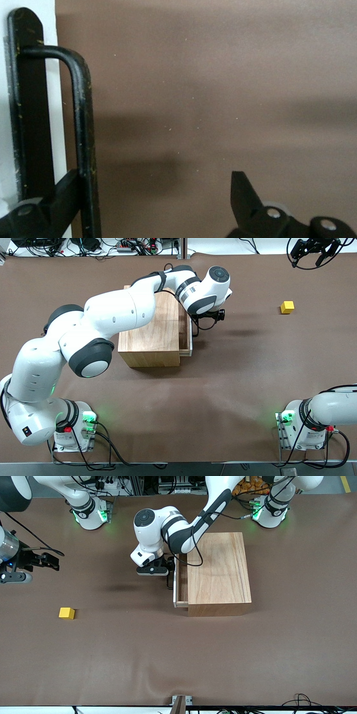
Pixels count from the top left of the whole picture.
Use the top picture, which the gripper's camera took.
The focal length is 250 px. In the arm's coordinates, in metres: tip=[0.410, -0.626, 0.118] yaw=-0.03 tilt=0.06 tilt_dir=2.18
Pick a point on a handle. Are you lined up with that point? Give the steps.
Handle: pixel (80, 120)
Spot straight below the gripper: (169, 139)
Offset right in the image: about -0.038 m
Offset up in the image: about 0.049 m
Image right, in the arm's axes = (cos(yaw), sin(yaw)) = (cos(-0.03), sin(-0.03)) = (1.000, -0.030)
Image up, in the arm's axes = (-sin(yaw), cos(yaw)) = (0.030, 1.000)
Move = offset right * image right + offset up * image up = -0.038 * (1.000, -0.030) + 0.049 * (0.030, 1.000) = (-0.037, 0.050) m
New position = tip + move = (0.410, -0.626) + (-0.037, 0.050) = (0.373, -0.576) m
Distance to move = sqrt((-0.037)^2 + 0.050^2) = 0.062 m
Lined up (within 0.02 m)? 0.062 >= 0.02, so no
